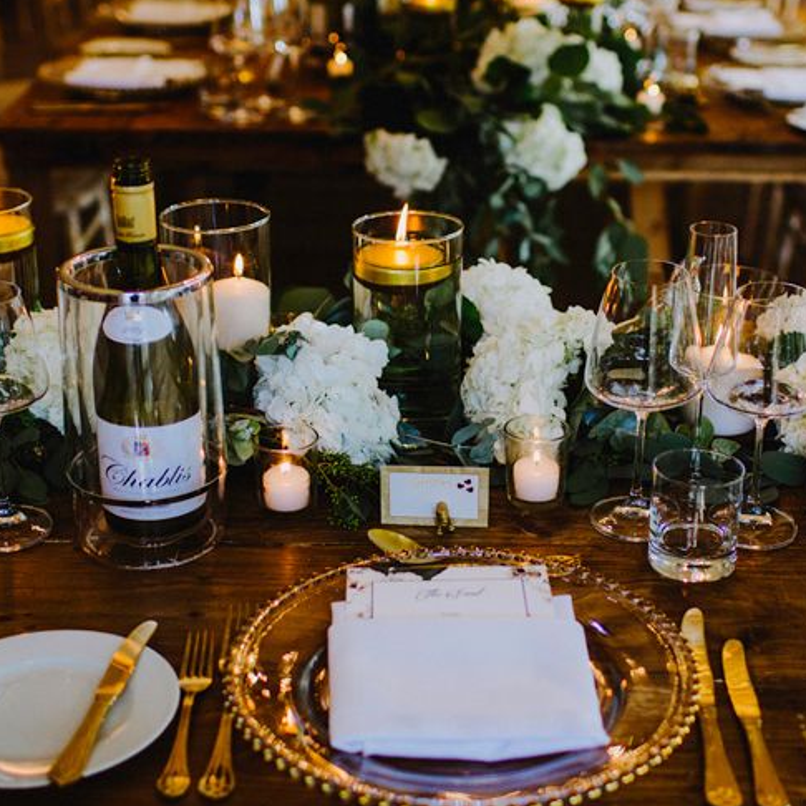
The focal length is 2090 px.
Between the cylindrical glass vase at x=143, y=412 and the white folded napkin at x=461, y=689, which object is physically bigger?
The cylindrical glass vase
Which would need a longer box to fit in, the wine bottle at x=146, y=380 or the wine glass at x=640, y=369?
The wine bottle
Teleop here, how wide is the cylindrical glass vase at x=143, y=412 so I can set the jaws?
0.11 metres
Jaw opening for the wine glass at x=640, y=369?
0.09 metres
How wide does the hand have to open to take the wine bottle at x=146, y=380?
0.08 metres
